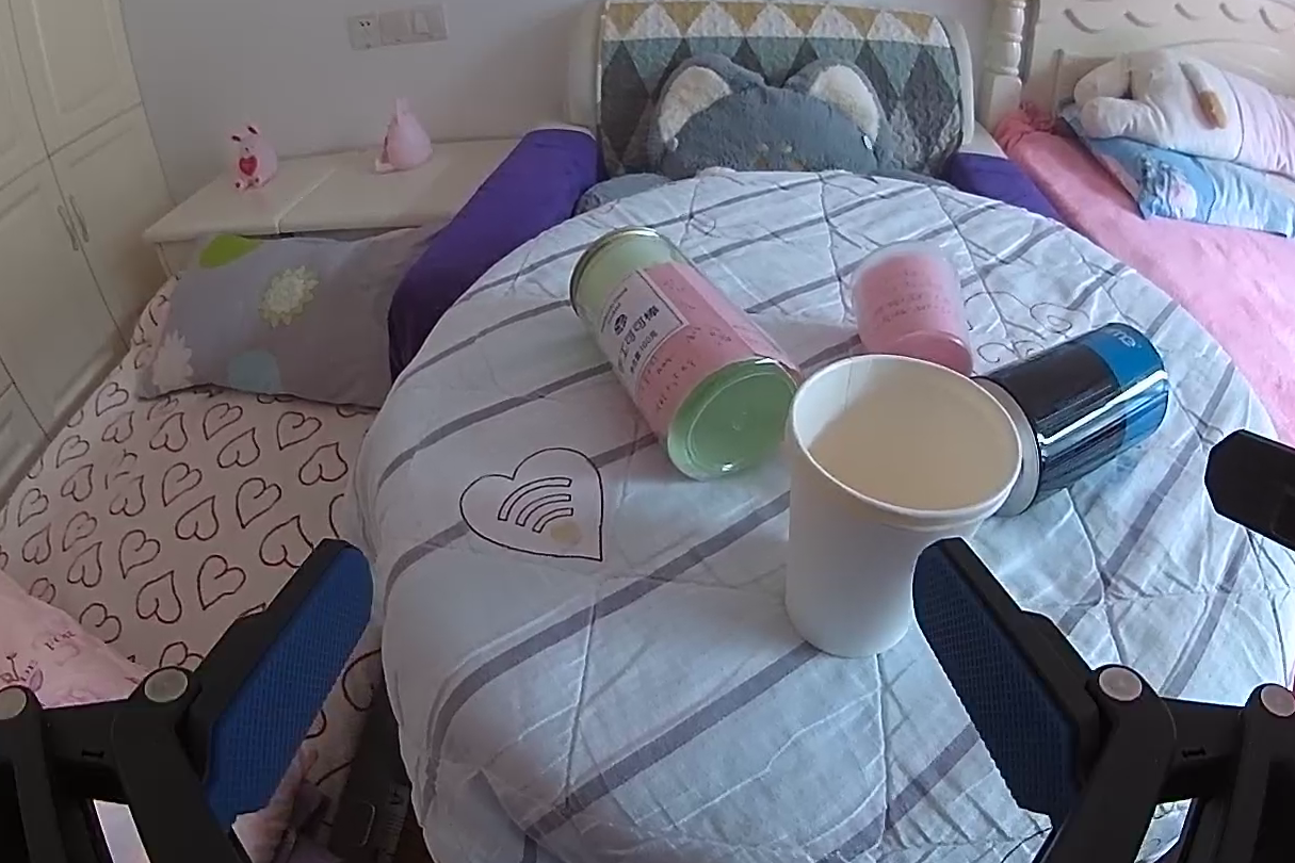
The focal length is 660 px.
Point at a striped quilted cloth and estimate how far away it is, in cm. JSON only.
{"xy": [652, 719], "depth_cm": 19.9}
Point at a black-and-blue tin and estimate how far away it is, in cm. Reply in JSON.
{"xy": [1079, 400], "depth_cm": 23.5}
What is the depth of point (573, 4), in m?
1.21
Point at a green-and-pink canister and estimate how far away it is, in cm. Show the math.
Location: (683, 347)
Opposite edges: (623, 387), (740, 311)
Size in the image = √((740 − 623)² + (387 − 311)²) = 140 px
Actual size ≈ 6.2 cm
Depth = focal length × actual size ÷ size in the image = 660 × 6.2 ÷ 140 = 29.2 cm
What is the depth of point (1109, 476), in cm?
26.3
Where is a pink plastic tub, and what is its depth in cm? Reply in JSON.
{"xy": [908, 304], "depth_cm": 30.5}
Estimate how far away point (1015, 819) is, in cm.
15.1
